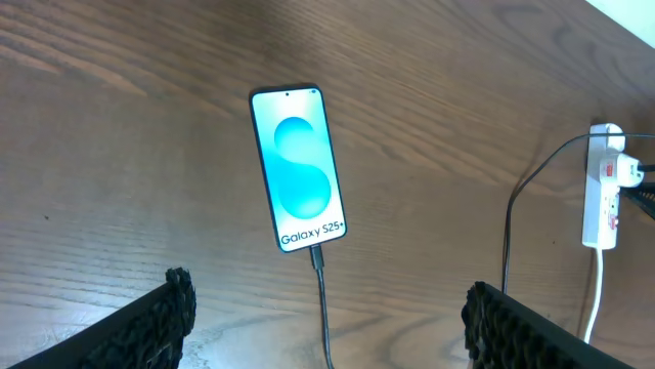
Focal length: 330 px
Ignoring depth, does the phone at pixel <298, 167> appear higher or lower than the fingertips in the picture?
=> In the picture, the phone at pixel <298, 167> appears higher than the fingertips.
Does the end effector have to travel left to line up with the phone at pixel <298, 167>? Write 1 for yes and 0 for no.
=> 1
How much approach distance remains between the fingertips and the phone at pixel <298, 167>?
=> The phone at pixel <298, 167> is 232 mm ahead.
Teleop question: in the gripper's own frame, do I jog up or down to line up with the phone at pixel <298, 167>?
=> It's down in the gripper's frame.
